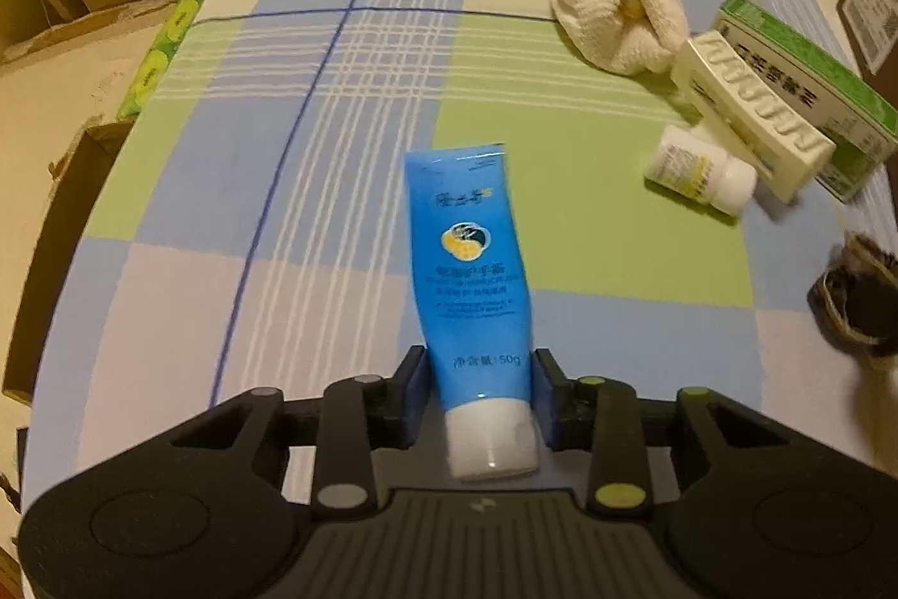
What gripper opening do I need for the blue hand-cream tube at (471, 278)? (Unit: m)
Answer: 0.038 meters
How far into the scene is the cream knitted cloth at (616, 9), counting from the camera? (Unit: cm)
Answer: 21.1 centimeters
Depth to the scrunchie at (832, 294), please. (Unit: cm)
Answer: 17.2 centimeters
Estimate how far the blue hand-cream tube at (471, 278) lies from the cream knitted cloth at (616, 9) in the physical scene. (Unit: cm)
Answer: 15.5 centimeters
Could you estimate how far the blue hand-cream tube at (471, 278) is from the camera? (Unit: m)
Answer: 0.163 meters
